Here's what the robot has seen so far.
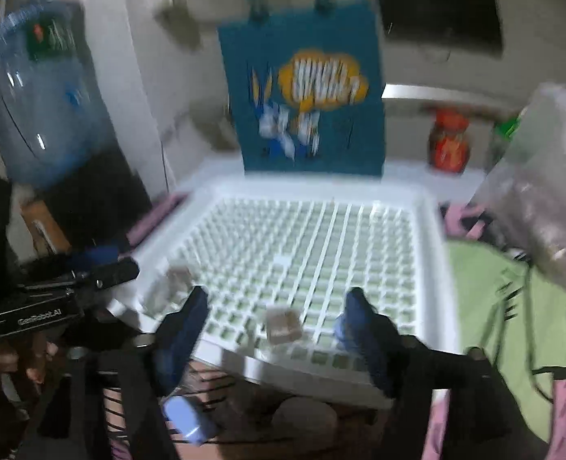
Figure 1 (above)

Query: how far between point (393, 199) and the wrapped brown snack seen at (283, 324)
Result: Around 20.9 centimeters
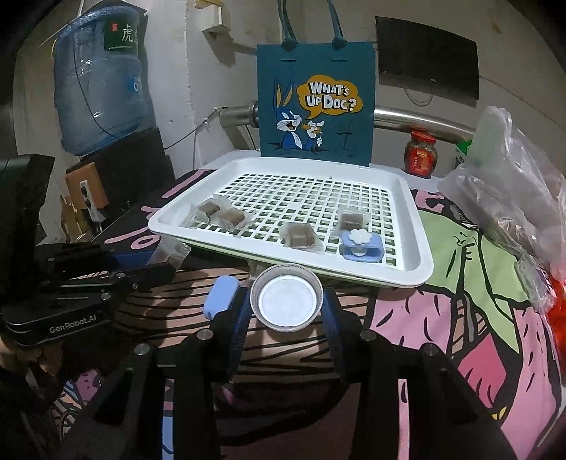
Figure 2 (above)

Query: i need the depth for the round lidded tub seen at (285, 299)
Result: Around 12.0 centimeters
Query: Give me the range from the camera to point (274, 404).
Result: Around 11.1 centimeters
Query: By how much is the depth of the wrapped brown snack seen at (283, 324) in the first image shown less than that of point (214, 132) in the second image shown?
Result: 37.9 centimeters
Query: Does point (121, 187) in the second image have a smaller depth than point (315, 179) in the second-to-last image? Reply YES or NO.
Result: NO
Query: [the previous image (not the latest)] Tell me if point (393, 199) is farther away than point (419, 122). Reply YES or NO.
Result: NO
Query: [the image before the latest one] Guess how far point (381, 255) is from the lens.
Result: Around 23.7 centimeters
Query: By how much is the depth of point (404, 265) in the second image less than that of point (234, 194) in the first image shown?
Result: 17.9 centimeters
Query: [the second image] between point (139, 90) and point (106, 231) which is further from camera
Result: Point (139, 90)
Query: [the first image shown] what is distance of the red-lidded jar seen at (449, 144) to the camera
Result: Around 33.2 centimeters
